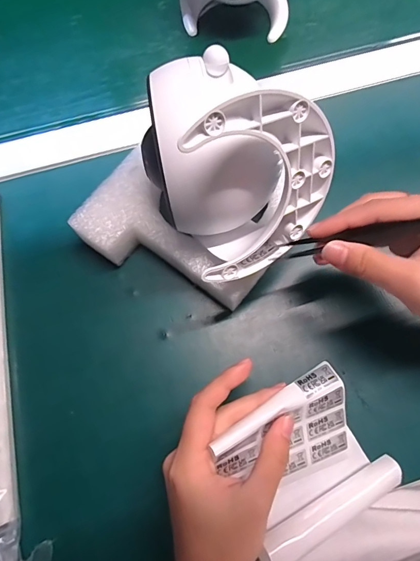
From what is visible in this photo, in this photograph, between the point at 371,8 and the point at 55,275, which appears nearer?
the point at 55,275

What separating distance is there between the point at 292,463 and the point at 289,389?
55 mm

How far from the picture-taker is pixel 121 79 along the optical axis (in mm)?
400

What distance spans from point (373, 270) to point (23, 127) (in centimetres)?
36.0

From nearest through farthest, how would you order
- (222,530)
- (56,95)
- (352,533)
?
(222,530), (352,533), (56,95)

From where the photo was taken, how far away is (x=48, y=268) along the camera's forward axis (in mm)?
339

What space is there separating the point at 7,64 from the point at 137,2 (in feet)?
0.520

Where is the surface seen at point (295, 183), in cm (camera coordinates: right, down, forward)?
(5.5, -6.1, 23.4)

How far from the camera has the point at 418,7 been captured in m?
0.398

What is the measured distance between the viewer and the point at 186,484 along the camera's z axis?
8.56 inches

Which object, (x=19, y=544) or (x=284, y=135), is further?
(x=19, y=544)

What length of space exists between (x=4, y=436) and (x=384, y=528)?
0.322 metres

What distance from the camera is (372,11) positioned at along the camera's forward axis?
40.6 cm

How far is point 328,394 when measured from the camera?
25.4 centimetres

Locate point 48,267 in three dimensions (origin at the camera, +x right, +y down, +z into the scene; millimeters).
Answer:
(-142, -11, 339)

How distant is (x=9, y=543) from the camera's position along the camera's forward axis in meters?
0.263

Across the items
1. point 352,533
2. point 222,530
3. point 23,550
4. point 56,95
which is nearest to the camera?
point 222,530

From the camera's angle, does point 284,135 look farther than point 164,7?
No

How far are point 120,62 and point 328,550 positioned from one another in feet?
1.705

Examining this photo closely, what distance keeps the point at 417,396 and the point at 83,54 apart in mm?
462

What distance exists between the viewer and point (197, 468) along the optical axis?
0.719 feet

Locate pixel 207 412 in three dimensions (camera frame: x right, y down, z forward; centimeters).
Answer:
(-0.1, 8.2, 23.0)

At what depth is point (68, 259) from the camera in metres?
0.343
